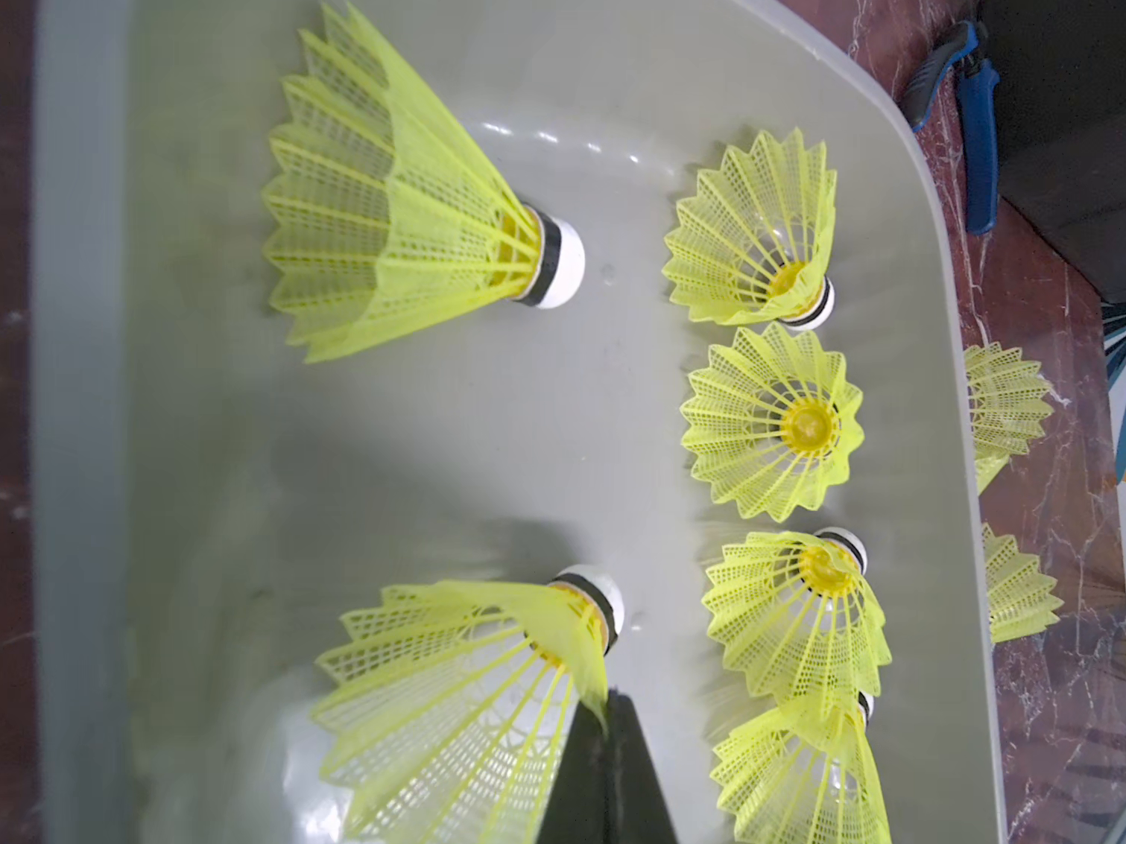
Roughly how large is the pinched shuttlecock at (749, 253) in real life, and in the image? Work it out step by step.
Real size: about 6.0 cm
Edge pixels: (748, 323), (751, 149)
Size in the image = sqrt((751 - 748)^2 + (323 - 149)^2) = 174 px
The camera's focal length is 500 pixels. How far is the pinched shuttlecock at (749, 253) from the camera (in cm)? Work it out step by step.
Distance = focal length * real size / size in the image = 500 * 6.0 / 174 = 17.2 cm
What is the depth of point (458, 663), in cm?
12.0
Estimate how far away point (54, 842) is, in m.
0.060
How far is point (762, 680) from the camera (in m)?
0.192
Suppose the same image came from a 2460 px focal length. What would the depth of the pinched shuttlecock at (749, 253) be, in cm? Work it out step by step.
Distance = focal length * real size / size in the image = 2460 * 6.0 / 174 = 84.8 cm
